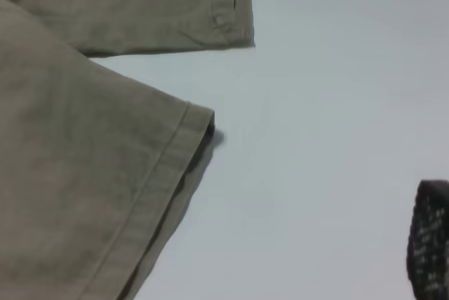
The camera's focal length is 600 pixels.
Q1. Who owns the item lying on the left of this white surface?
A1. Can't tell from the photo.

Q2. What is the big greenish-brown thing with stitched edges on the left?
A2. It looks like a garment, probably a pair of trousers or shorts.

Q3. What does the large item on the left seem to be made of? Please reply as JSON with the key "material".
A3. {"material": "fabric"}

